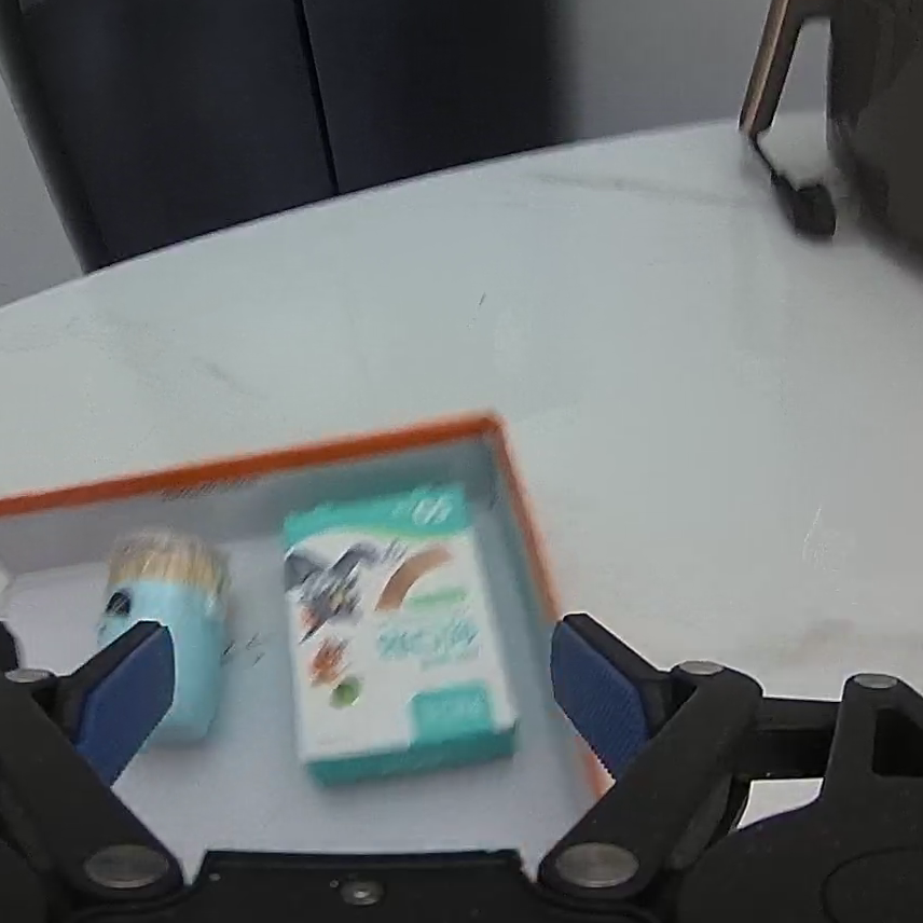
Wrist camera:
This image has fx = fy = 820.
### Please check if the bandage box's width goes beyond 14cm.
No

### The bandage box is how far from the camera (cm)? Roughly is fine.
25cm

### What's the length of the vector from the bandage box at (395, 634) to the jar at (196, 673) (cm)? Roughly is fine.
7cm

